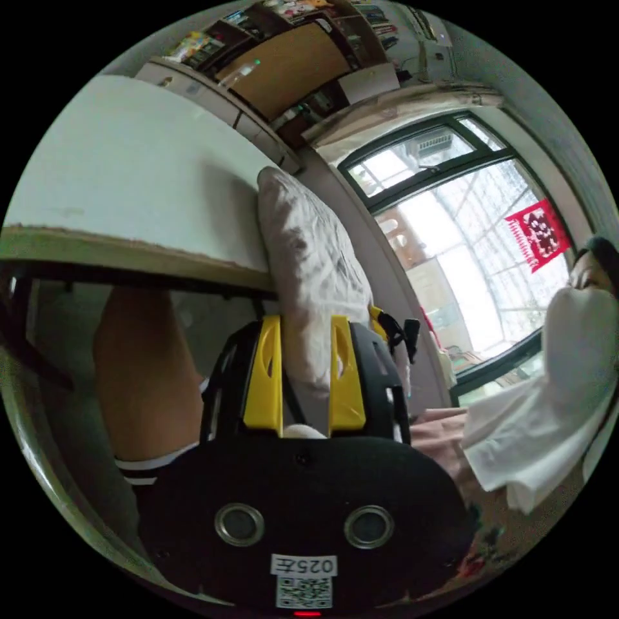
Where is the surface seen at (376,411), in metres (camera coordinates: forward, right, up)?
(0.063, 0.025, -0.038)

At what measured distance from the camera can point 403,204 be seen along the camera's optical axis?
114.5 centimetres

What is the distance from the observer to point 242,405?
0.212 ft

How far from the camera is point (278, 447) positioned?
0.155 ft

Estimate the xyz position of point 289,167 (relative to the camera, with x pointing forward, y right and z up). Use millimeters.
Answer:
(1091, -172, 1120)

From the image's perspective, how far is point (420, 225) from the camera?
3.635 feet

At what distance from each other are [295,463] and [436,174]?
1727mm

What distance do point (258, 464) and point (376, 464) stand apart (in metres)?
0.036

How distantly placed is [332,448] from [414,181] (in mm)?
1637

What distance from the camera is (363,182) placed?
1268 millimetres

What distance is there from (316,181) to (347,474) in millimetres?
1480

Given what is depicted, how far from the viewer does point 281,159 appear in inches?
39.61

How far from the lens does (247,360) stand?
8.4cm

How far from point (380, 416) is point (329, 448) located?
26 millimetres

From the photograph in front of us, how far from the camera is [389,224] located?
121.6cm

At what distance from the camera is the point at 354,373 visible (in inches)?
3.09

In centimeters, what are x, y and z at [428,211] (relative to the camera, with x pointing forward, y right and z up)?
(106.5, 87.2, 78.2)

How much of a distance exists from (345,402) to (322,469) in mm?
29
